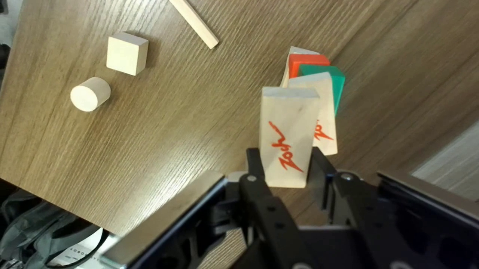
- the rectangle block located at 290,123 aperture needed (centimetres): 3
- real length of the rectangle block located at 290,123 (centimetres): 6
